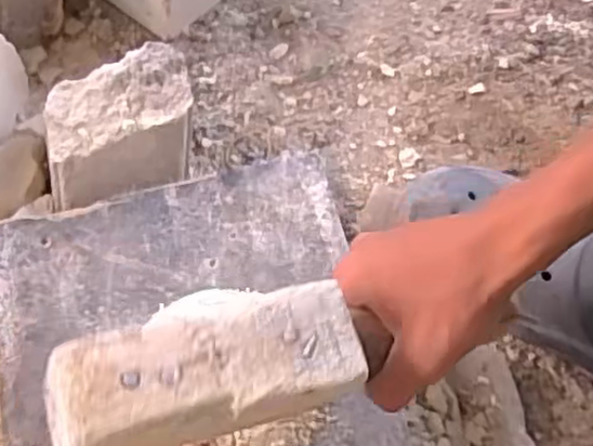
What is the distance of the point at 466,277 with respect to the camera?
36.9cm

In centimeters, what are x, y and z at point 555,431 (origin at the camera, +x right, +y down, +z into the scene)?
(18.2, 14.5, 54.8)

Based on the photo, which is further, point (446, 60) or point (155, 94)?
point (446, 60)

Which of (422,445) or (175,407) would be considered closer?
(175,407)

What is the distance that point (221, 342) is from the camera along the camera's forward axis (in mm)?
329

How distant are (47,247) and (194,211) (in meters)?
0.104

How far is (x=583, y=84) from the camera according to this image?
0.659 metres

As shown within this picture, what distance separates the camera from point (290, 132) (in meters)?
0.633

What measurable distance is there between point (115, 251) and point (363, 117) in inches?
10.34

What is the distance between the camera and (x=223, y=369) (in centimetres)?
32.6

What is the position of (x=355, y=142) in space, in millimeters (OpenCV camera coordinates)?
(50, -72, 632)

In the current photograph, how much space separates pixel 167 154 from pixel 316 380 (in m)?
0.260

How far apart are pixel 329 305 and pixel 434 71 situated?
37.5 cm

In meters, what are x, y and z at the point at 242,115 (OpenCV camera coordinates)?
(-0.048, -0.096, 0.630)

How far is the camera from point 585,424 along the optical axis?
548 mm

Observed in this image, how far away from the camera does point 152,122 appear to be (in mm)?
520

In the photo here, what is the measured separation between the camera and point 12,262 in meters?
0.481

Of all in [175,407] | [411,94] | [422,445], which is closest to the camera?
[175,407]

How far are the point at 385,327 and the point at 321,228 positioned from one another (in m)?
0.138

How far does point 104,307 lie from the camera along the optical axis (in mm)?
479

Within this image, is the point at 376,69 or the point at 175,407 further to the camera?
the point at 376,69

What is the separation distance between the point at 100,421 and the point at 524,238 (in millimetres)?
217

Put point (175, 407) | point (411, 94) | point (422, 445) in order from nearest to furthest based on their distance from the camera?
point (175, 407), point (422, 445), point (411, 94)
